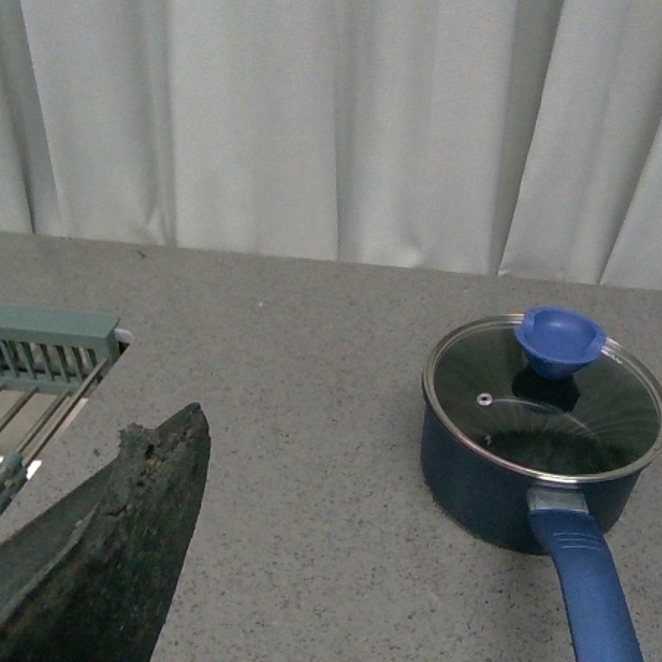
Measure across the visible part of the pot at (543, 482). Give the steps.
Real size ≈ 13.7 cm
Edge pixels: (422, 472), (626, 497)
Size in pixels = √((626 − 422)² + (497 − 472)²) = 206 px
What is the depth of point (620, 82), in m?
0.59
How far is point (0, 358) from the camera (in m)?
0.61
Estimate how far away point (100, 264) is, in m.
0.69
